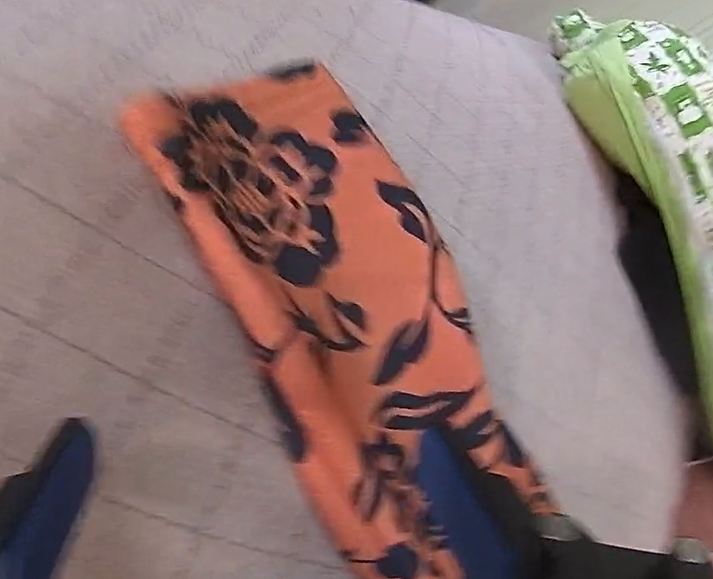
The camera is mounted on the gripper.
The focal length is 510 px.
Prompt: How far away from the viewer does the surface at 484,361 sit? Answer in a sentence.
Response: The distance between the camera and the surface at 484,361 comes out to 0.217 m.

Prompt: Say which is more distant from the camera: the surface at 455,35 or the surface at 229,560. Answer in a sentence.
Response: Of the surface at 455,35 and the surface at 229,560, the one farther from the camera is the surface at 455,35.

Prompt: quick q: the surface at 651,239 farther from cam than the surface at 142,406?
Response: Yes

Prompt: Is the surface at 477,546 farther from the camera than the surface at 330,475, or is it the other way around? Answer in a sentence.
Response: In terms of distance to the camera, between the surface at 477,546 and the surface at 330,475 the larger belongs to the surface at 330,475.

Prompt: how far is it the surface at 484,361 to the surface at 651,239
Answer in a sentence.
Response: The 3D distance between the surface at 484,361 and the surface at 651,239 comes to 0.318 m.

